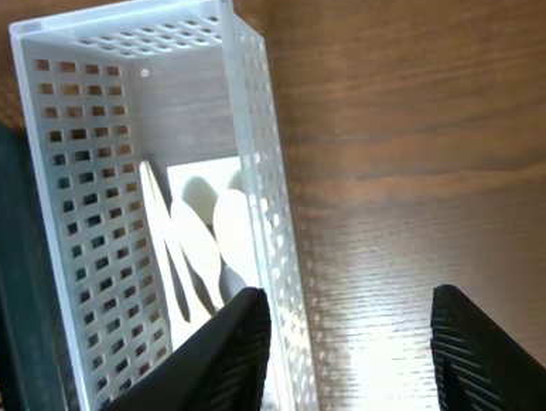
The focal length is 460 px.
Sideways adjustment for the white container near column 143, row 70 (centimetres)? Tell me briefly.
My estimate is 14.2 centimetres to the left.
How far does the TCP still need to travel forward to reach the level of the white container near column 143, row 70 (centimetres)? Tell me briefly.
That'd be 24.5 centimetres.
